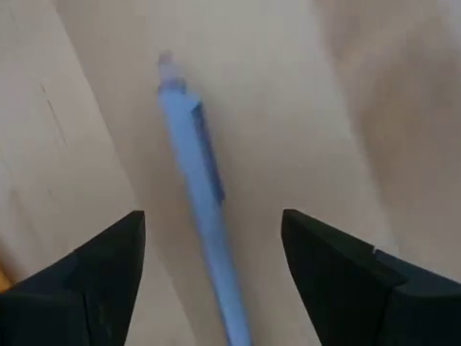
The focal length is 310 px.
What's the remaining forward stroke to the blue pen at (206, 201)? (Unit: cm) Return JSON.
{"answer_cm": 1.5}

